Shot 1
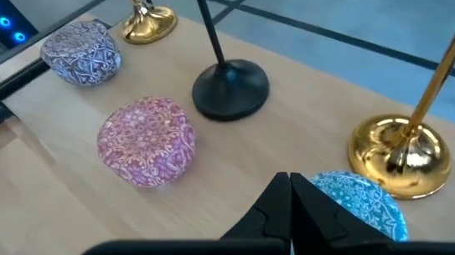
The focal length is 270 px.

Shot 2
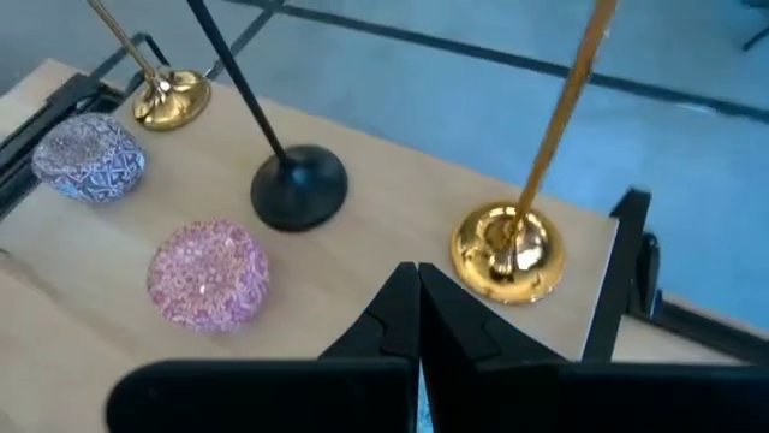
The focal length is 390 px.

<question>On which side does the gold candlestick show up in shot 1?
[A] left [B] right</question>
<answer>A</answer>
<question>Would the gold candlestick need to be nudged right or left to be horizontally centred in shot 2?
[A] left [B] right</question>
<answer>A</answer>
